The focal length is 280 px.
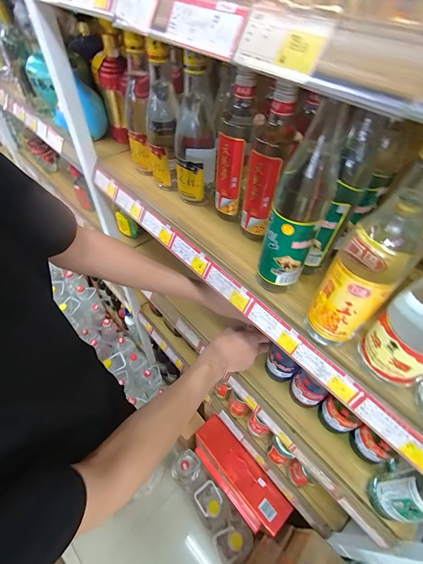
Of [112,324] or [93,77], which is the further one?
[112,324]

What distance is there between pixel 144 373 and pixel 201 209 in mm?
1088

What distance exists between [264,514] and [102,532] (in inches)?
38.75

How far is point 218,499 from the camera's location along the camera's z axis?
3.553ft

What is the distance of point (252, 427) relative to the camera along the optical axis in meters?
0.745

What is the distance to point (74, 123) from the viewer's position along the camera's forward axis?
554mm

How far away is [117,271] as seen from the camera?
0.517 metres

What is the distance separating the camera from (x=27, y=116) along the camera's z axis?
0.797 metres

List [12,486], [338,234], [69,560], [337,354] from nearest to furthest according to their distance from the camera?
1. [12,486]
2. [337,354]
3. [338,234]
4. [69,560]

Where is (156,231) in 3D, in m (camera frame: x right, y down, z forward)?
(-0.103, -0.095, 0.527)

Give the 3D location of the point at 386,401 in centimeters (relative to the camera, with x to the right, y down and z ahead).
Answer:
(19.6, 13.4, 31.3)

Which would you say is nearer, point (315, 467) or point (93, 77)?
point (315, 467)

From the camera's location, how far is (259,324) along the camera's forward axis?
1.349 feet

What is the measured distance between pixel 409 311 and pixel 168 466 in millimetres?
1309

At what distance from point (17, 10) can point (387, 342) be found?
1139mm

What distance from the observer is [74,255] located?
1.537ft

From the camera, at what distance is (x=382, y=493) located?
1.472 ft

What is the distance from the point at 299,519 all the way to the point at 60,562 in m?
0.913

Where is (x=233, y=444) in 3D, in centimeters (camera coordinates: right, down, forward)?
(7.1, 52.6, 90.2)

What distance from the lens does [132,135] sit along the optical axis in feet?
1.777

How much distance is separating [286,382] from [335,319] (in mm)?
353

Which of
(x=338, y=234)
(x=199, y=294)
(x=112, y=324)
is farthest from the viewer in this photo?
(x=112, y=324)

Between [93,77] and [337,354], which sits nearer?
[337,354]
